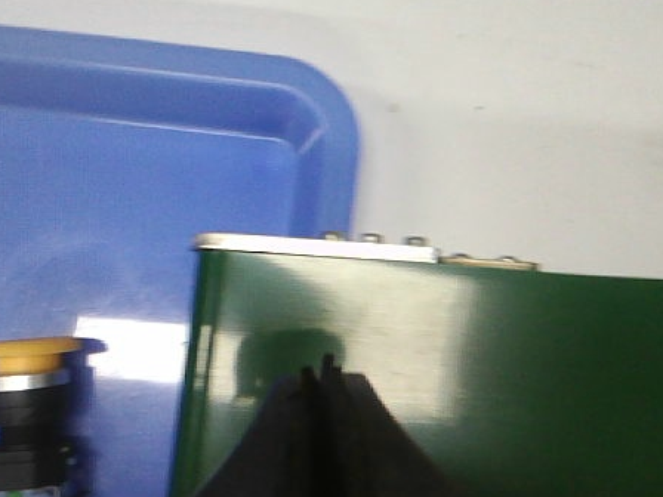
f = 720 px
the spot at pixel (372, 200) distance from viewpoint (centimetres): 30.1
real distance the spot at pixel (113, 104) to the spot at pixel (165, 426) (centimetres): 13.0
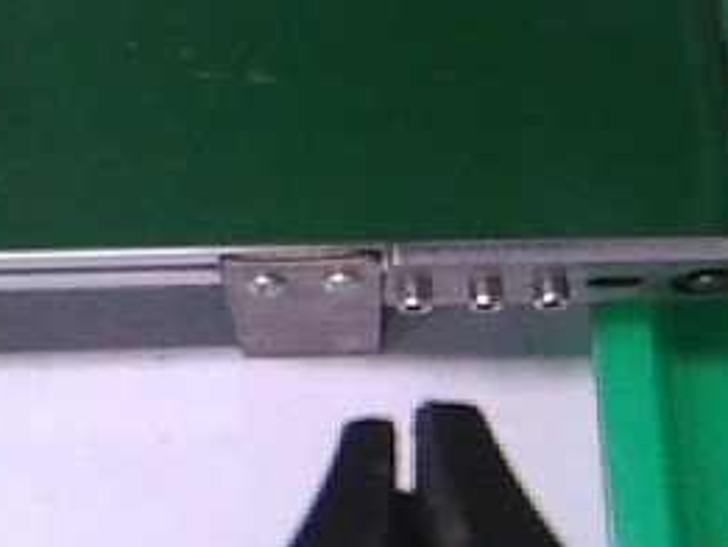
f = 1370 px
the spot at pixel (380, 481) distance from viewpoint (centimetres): 10.0
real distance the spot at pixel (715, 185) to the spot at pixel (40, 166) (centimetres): 13.9
